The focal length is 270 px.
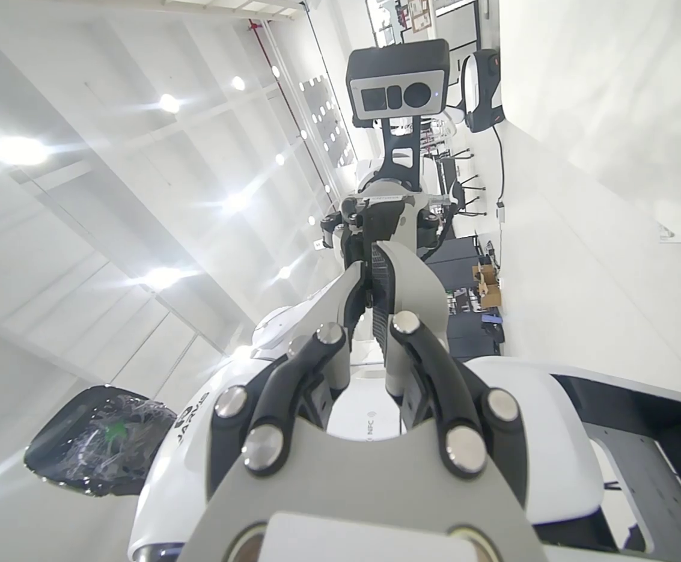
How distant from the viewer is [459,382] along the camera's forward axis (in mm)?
72

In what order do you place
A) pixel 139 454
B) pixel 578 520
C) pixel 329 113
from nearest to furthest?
pixel 578 520 < pixel 139 454 < pixel 329 113

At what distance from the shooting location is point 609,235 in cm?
125.5

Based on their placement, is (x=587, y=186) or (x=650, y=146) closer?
(x=650, y=146)

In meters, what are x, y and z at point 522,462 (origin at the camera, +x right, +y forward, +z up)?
(0.042, 0.060, -0.041)

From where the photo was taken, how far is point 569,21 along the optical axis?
23.2 cm

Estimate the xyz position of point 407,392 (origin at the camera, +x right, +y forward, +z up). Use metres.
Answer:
(0.023, 0.092, -0.038)

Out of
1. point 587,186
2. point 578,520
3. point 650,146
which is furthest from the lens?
point 587,186

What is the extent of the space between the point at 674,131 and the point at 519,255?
3318 millimetres

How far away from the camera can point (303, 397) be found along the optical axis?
78 millimetres

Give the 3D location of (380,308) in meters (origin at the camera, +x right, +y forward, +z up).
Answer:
(0.018, 0.114, -0.011)

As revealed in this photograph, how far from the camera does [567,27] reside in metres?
0.238

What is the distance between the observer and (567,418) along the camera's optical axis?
0.286 m

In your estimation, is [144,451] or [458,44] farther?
[458,44]

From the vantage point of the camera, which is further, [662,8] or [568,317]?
[568,317]

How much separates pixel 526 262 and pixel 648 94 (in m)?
3.119

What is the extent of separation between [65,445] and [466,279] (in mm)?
4832

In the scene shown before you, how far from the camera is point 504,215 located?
3.171 metres

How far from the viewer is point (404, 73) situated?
0.154 m

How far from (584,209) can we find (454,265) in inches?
123.31

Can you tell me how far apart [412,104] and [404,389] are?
7.03 inches

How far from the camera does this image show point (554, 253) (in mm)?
1964

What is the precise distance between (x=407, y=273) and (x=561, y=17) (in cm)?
38.7
